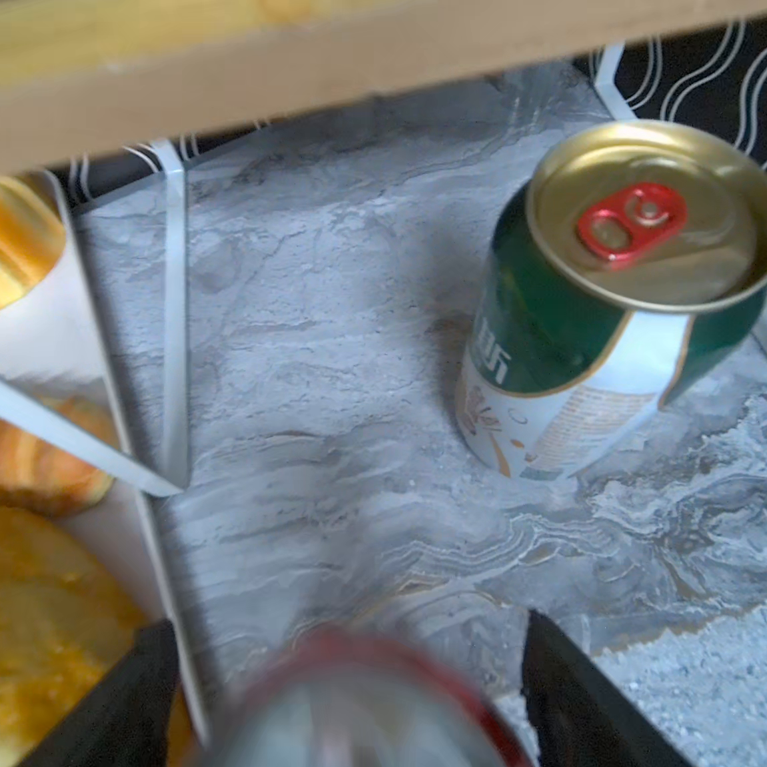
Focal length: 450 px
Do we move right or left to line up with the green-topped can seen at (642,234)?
Right.
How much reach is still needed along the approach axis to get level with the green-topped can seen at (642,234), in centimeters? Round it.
About 4 centimeters.
